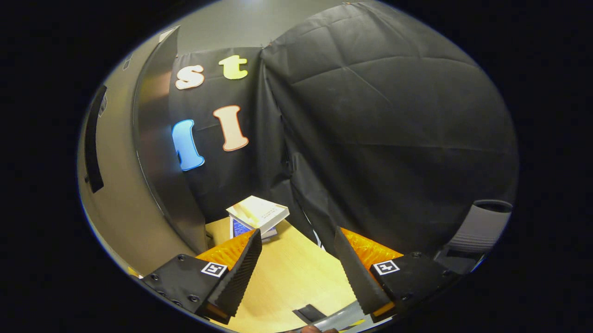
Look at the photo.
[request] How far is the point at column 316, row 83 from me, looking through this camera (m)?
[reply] 0.572 meters.
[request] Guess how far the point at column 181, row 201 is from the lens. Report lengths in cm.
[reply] 32.8 centimeters.
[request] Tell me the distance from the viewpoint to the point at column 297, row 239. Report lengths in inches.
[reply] 20.1 inches.
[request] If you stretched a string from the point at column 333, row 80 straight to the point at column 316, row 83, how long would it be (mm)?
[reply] 93 millimeters.
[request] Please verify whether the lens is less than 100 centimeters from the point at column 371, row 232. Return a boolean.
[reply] True
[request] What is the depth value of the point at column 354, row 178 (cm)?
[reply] 63.0 centimeters.
